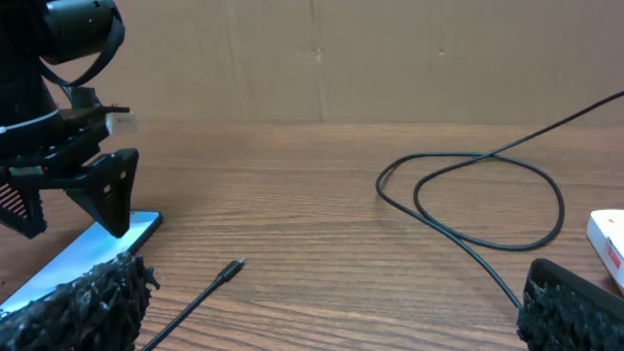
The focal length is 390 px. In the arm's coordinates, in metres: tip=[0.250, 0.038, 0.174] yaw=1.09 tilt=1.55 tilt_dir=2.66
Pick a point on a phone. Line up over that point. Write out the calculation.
Phone: at (96, 246)
Going straight down, the gripper lands: below the picture
Error right in the picture ≈ -0.262 m
Error up in the picture ≈ 0.231 m
Picture right, in the arm's axes = (cos(yaw), sin(yaw)) = (cos(1.09), sin(1.09)) = (0.462, 0.887)
Picture up, in the arm's axes = (-sin(yaw), cos(yaw)) = (-0.887, 0.462)
Move = error right · picture right + error up · picture up = -0.262 · (0.462, 0.887) + 0.231 · (-0.887, 0.462) = (-0.326, -0.126) m
Target = tip + move = (0.250, 0.038) + (-0.326, -0.126) = (-0.076, -0.088) m
Length of the move = √((-0.326)² + (-0.126)²) = 0.350 m
Lined up to begin with (within 0.02 m)? 0.350 ≥ 0.02, so no
